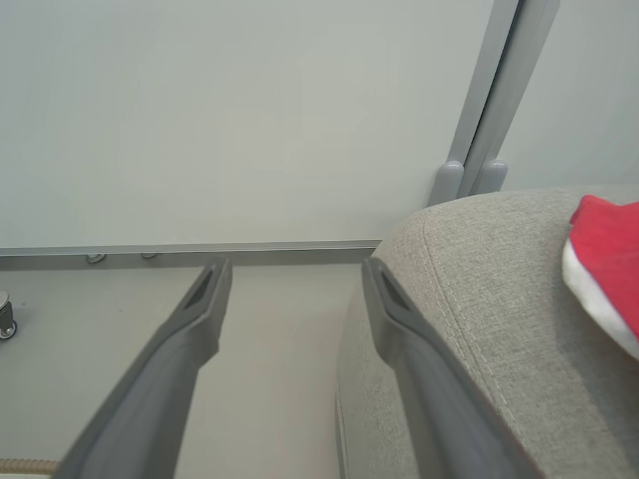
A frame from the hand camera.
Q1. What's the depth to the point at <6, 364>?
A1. 46.0 cm.

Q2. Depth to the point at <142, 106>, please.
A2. 41.4 cm.

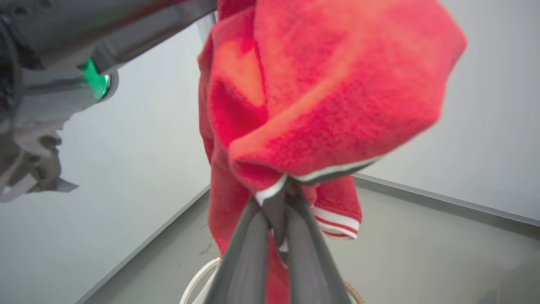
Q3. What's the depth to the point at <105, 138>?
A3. 42.9 cm.

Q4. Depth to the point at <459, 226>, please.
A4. 55.2 cm.

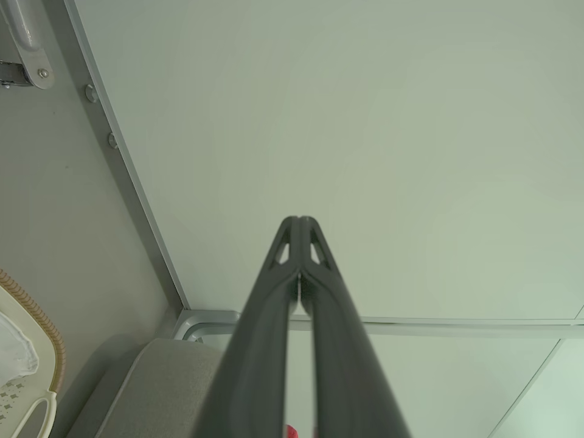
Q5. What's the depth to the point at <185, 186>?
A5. 67.0 cm.

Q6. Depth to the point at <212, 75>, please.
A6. 52.8 cm.

